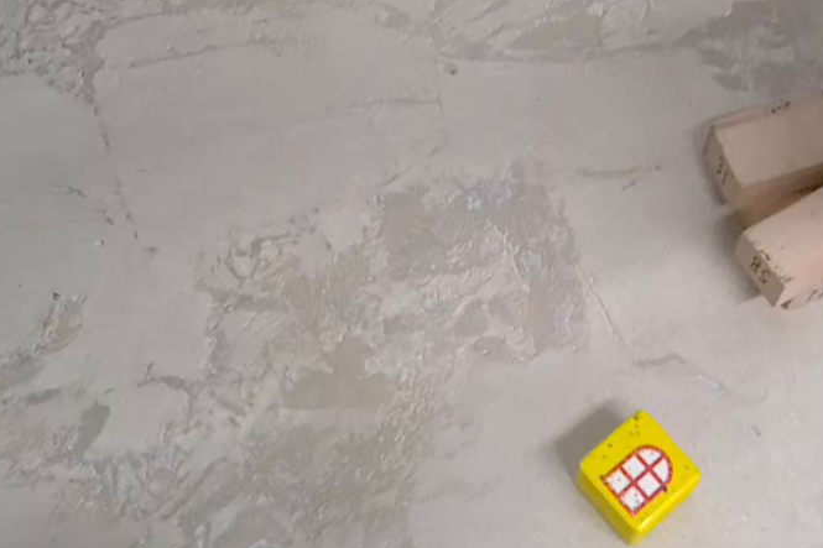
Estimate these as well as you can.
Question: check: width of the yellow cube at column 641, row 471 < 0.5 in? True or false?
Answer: false

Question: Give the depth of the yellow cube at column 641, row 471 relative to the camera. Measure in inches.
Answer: 10.6

